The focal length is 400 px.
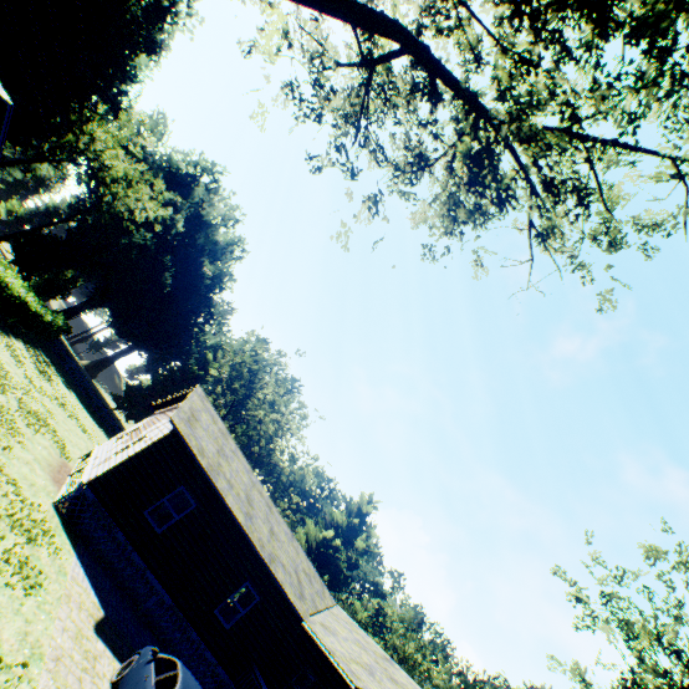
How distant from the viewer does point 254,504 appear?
1867 centimetres

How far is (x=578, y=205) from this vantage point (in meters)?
11.9

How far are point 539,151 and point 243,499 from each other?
17.4m

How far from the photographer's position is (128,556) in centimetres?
1484

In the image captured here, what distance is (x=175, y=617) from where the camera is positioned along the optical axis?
15.3m

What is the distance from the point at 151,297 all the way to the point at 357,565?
5161cm

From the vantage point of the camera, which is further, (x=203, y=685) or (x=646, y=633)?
(x=646, y=633)

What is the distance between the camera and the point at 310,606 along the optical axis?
59.5ft

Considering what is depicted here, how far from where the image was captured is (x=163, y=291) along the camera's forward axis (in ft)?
184

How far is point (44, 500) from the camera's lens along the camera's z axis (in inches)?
527

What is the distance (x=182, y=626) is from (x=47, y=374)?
977 inches

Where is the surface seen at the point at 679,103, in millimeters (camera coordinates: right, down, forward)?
(8784, -6275, 10212)

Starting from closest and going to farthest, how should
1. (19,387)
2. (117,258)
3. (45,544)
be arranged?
1. (45,544)
2. (19,387)
3. (117,258)

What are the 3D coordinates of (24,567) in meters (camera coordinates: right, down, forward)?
(-7.24, 5.08, 9.21)

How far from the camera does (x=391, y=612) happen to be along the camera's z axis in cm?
7121

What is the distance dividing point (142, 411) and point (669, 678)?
3144 inches

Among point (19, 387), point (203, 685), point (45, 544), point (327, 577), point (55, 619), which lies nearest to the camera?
point (55, 619)

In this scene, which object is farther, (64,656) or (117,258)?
(117,258)

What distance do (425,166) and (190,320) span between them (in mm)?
59653

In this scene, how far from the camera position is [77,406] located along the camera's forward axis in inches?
1437

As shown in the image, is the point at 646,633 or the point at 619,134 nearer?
the point at 619,134

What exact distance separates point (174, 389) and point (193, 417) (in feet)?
220

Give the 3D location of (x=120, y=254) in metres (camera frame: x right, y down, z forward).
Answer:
(-28.37, -11.34, 52.15)
